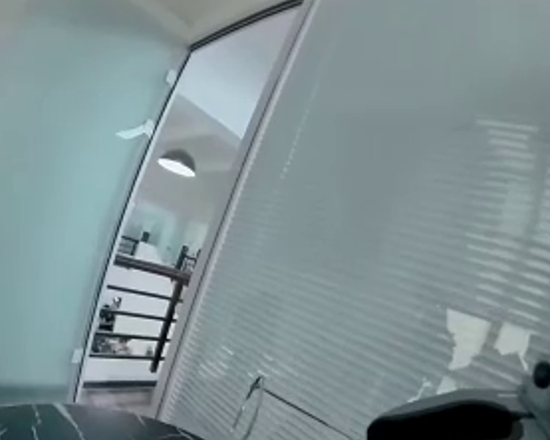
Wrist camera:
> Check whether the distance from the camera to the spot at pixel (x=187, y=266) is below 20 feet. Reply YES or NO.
YES
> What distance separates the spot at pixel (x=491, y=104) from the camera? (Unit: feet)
Roughly 2.1 feet from the viewpoint.
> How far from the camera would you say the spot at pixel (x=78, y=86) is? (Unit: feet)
About 4.7 feet from the camera.
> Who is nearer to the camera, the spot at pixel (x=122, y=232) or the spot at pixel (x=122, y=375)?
The spot at pixel (x=122, y=232) is in front.
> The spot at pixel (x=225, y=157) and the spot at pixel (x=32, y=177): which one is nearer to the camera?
The spot at pixel (x=32, y=177), I think.
